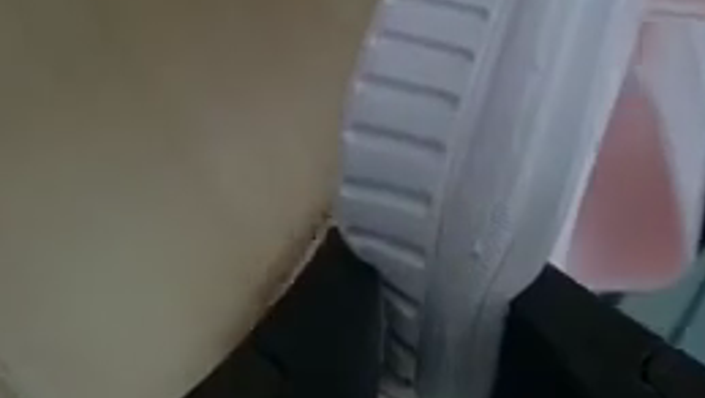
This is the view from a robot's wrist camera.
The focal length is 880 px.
Let me know the depth of the surface at 338,66. About 235 millimetres
I want to know how far the surface at 466,113 is from the camera. About 83 millimetres
In this image, which is closer: the surface at 453,265 or the surface at 42,361? The surface at 453,265
Is the surface at 238,192 nearer the camera than the surface at 96,20, or is it the reverse? The surface at 96,20
Estimate how far from the lens the surface at 308,383 is. About 69 millimetres
For the log: distance between the surface at 466,113 and the surface at 338,66? About 155 millimetres
